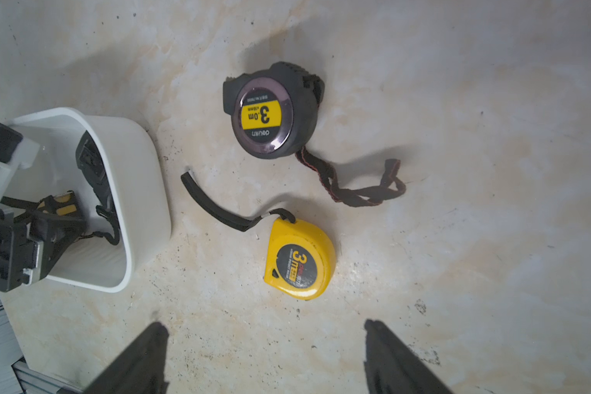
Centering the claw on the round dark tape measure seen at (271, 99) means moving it 0.1cm to the right and 5.5cm up.
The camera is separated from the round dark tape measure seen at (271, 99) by 17.0cm.
